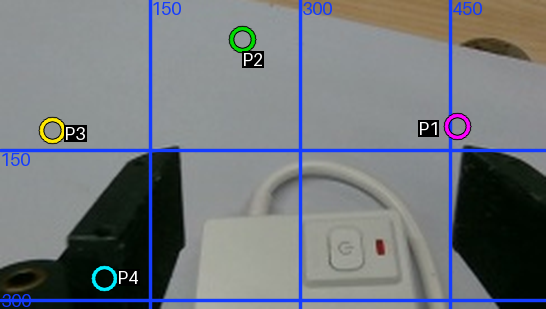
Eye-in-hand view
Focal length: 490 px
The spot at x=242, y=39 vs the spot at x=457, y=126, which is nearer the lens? spot at x=457, y=126
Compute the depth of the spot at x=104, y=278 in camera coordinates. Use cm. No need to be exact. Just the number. 7
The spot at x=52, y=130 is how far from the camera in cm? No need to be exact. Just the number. 29
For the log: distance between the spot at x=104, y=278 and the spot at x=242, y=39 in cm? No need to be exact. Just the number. 27
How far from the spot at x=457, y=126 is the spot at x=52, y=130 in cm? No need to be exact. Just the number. 23
